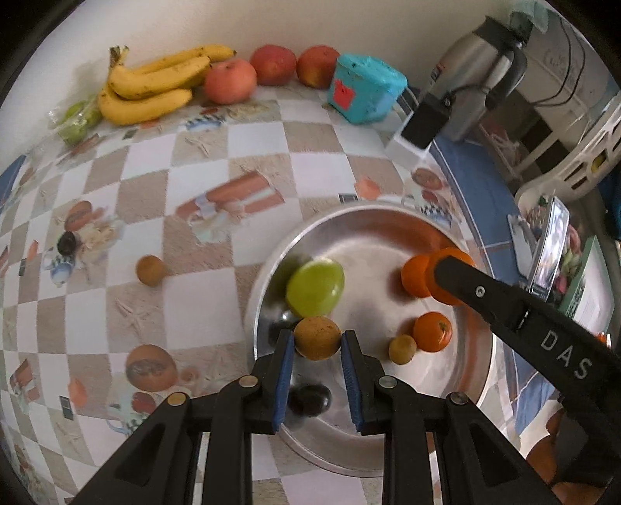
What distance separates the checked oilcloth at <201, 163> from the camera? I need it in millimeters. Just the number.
215

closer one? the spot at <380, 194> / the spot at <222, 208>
spot at <222, 208>

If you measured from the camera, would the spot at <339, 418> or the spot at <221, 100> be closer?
spot at <339, 418>

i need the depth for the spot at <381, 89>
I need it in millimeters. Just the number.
222

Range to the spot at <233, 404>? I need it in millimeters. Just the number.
62

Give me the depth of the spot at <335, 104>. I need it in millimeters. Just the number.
279

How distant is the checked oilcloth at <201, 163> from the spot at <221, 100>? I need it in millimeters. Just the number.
112

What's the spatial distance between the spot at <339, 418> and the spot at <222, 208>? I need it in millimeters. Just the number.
213

